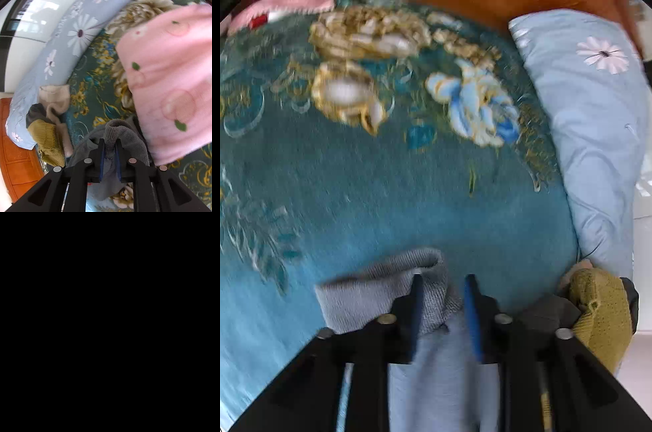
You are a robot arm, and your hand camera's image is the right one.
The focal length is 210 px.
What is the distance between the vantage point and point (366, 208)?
0.187 m

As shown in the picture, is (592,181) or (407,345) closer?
(407,345)

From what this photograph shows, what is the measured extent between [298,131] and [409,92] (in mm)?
151

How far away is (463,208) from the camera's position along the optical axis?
0.798 feet

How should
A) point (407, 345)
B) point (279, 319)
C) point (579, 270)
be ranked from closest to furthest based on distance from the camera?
point (407, 345)
point (279, 319)
point (579, 270)

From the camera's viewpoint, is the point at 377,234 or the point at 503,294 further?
the point at 503,294

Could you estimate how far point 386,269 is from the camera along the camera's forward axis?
6.79 inches

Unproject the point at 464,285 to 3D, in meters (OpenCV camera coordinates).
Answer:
(0.032, 0.079, 0.224)

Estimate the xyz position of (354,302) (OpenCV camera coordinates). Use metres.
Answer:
(-0.067, 0.069, 0.144)

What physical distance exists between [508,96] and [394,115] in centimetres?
26.6

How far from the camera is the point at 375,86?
0.212 metres

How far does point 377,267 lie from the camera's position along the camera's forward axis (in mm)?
173

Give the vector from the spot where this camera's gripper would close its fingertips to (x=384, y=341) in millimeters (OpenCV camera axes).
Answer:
(-24, 6, -62)

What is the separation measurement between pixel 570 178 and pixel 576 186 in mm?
21

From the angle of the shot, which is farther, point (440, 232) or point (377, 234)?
point (440, 232)

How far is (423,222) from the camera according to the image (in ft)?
0.702

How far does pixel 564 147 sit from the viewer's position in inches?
14.79

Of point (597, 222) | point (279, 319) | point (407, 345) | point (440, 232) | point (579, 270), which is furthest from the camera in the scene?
point (597, 222)

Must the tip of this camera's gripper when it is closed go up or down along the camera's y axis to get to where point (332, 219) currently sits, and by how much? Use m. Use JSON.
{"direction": "up", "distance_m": 0.040}

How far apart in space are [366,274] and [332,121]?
0.161m

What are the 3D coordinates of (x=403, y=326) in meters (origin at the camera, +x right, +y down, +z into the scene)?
(-0.014, 0.046, 0.076)

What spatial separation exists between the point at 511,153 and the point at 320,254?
0.309 metres

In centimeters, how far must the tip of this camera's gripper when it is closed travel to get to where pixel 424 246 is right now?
8.3

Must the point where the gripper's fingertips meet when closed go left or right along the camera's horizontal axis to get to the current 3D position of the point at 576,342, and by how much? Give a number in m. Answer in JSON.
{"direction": "right", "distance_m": 0.051}

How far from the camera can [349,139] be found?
18.8cm

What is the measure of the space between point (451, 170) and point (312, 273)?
19.1 cm

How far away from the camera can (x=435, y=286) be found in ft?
0.506
